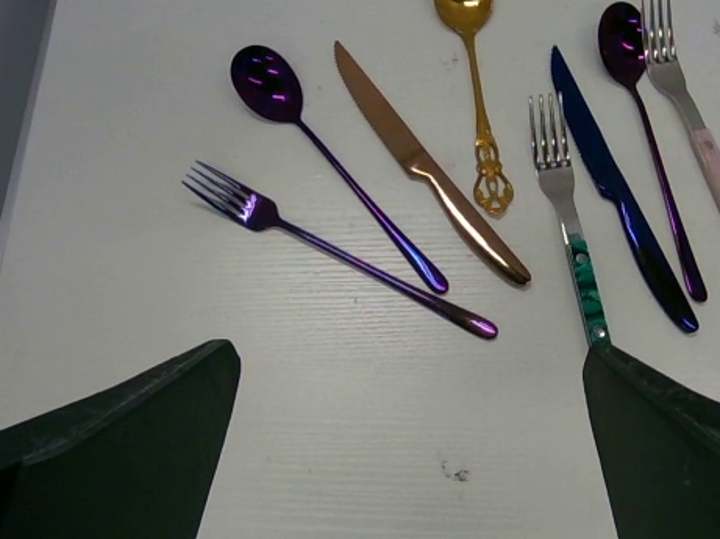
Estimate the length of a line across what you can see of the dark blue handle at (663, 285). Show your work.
Actual size ≈ 9.1 cm
Edge pixels: (619, 201), (688, 332)
Size in pixels = √((688 - 619)² + (332 - 201)²) = 148 px
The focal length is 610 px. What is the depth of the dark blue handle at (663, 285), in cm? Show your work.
Depth = focal length · actual size / size in pixels = 610 · 9.1 / 148 = 37.5 cm
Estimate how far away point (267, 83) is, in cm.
39.2
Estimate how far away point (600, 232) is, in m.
0.38
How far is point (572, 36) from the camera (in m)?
0.43
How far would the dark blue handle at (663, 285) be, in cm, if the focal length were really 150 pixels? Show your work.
Depth = focal length · actual size / size in pixels = 150 · 9.1 / 148 = 9.2 cm
